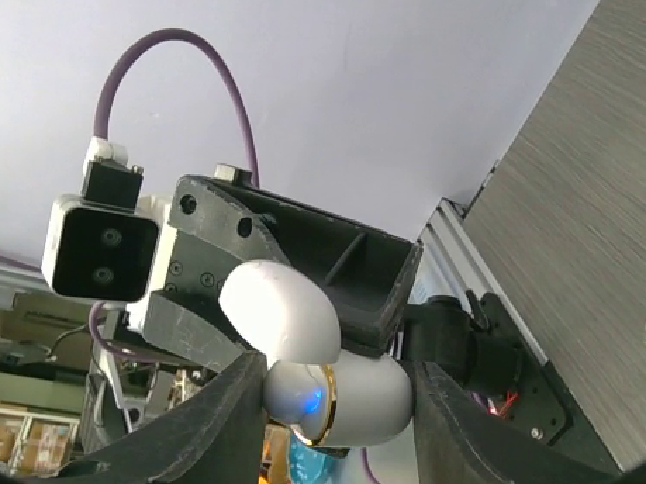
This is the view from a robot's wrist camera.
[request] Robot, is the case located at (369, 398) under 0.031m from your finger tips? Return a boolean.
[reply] True
